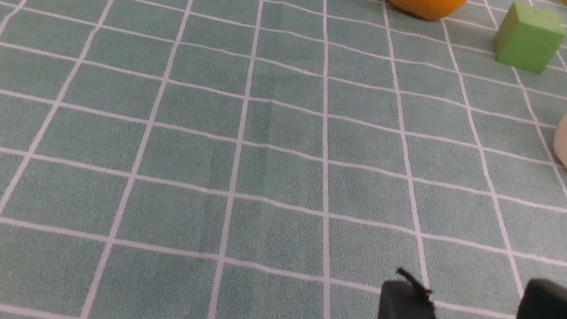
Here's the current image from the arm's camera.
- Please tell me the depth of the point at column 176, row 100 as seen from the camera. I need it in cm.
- Approximately 30.6 centimeters
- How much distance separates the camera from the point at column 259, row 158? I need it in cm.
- Approximately 29.1 centimeters
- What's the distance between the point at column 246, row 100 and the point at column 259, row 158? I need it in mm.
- Approximately 47 millimeters
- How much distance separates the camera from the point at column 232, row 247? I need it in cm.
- Approximately 24.6 centimeters
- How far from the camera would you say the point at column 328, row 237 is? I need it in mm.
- Approximately 265 millimeters
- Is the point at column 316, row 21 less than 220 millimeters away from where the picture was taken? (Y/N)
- N
